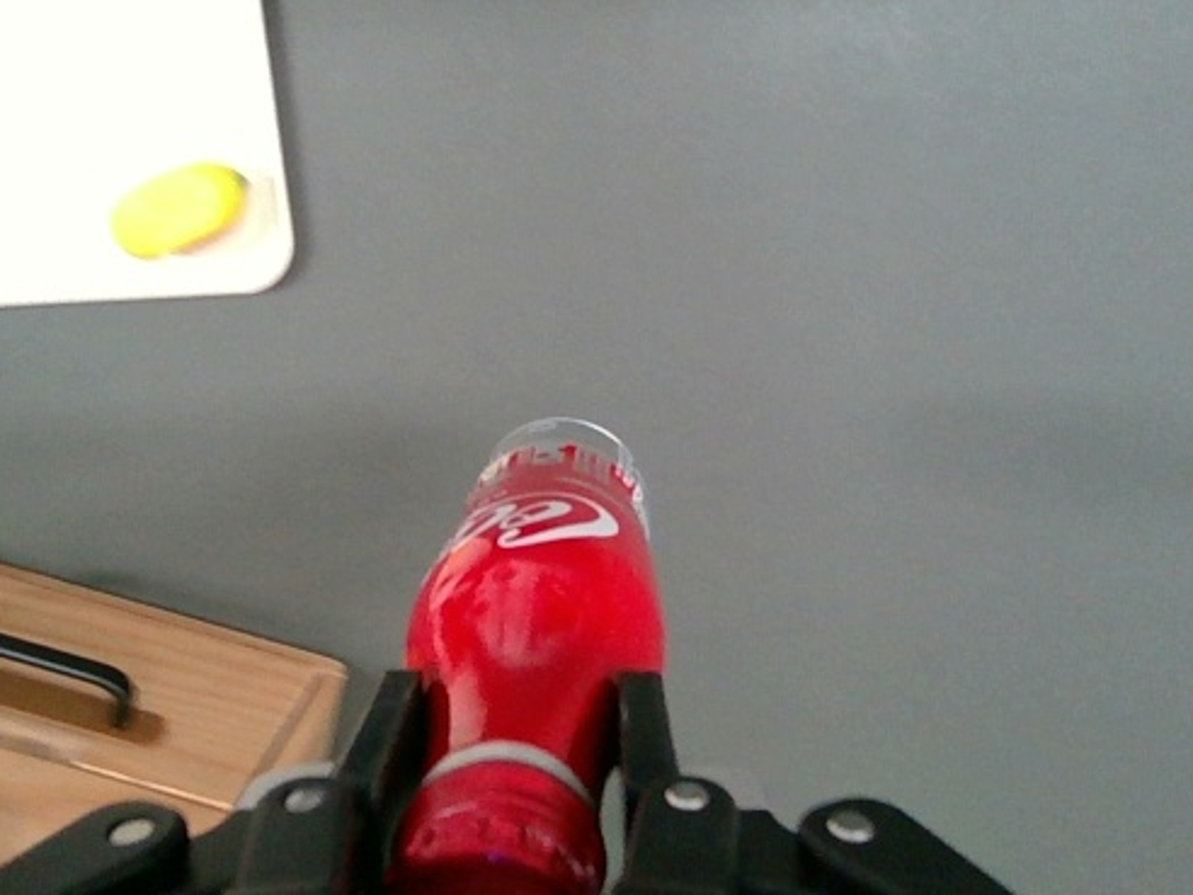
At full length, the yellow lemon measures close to 3.5 inches.
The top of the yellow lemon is 1.2 inches above the tabletop.
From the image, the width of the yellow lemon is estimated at 1.8 inches.
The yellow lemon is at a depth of 21.6 inches.
